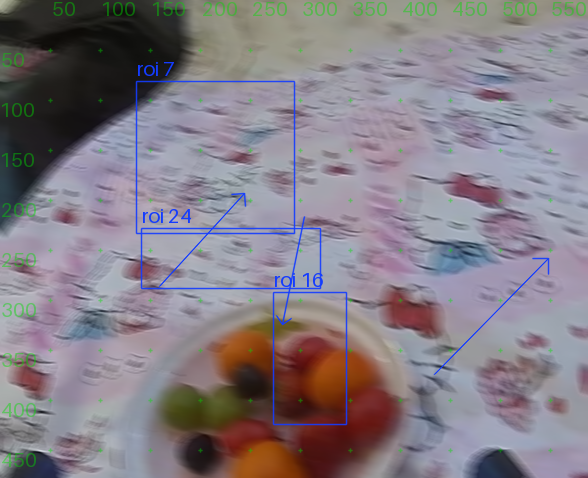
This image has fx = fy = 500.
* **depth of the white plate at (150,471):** 29.1cm
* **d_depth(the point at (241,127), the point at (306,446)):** 43.2cm
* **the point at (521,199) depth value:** 40.2cm
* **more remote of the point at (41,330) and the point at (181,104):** The point at (181,104)
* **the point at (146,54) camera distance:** 116.4cm
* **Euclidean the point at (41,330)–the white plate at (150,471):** 20.4cm
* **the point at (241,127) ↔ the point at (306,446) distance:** 52.4cm
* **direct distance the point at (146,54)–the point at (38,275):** 85.2cm
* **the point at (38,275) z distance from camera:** 48.9cm
